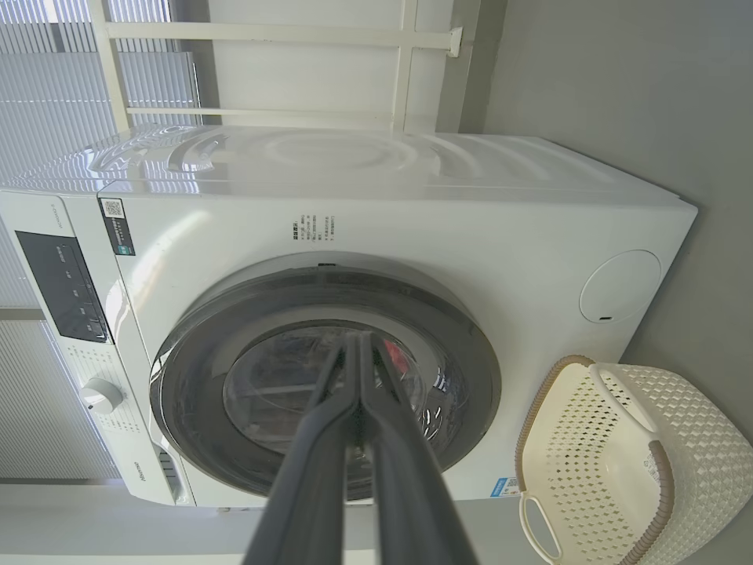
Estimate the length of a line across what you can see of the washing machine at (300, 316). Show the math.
Actual size ≈ 73.9 cm
Edges: (46, 316), (642, 316)
Apparent size = 642 - 46 = 596 px
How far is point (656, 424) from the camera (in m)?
0.342
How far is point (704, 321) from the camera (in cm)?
42.5
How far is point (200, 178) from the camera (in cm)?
41.9
